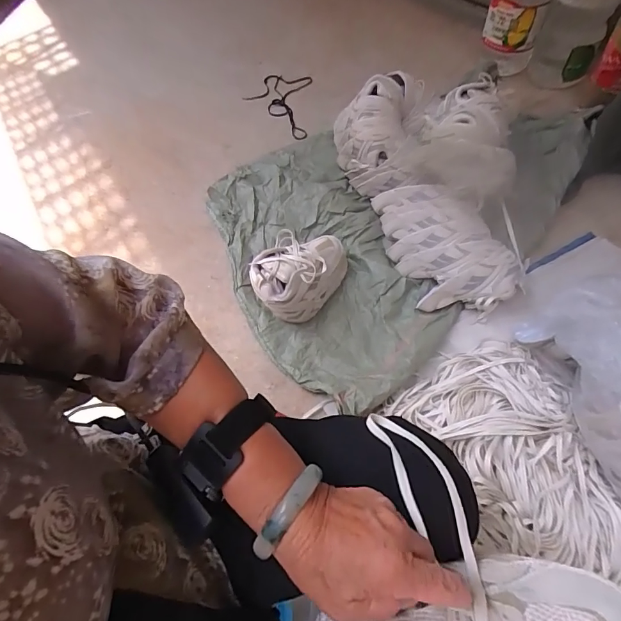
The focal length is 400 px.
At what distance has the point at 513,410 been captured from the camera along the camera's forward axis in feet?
2.25

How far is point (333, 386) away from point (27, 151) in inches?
55.66

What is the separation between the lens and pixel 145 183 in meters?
1.22

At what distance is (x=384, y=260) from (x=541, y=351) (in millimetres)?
359

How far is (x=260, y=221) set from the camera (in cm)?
101.8

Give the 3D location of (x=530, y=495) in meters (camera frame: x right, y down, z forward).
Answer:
(0.313, 0.262, 0.605)

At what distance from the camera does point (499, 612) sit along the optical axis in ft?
0.93

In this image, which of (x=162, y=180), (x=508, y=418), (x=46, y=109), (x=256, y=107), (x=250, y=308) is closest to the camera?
(x=508, y=418)

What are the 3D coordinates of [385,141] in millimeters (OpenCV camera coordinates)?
(179, -407, 935)

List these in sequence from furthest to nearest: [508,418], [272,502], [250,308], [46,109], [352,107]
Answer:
[46,109] → [352,107] → [250,308] → [508,418] → [272,502]

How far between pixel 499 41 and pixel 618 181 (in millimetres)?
581

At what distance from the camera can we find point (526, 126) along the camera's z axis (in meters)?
1.06

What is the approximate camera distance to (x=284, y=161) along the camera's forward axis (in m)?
1.08

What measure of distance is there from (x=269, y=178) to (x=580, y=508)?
3.096 feet

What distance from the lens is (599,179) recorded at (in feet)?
3.34

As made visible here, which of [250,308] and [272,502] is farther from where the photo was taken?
[250,308]

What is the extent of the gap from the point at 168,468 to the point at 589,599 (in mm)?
299

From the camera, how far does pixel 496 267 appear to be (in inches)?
30.72

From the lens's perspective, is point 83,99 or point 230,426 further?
point 83,99

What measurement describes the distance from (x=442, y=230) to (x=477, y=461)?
0.45 meters

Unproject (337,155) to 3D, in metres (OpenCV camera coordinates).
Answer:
(0.076, -0.439, 1.103)

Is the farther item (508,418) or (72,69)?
(72,69)

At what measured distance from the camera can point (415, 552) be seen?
0.27 metres
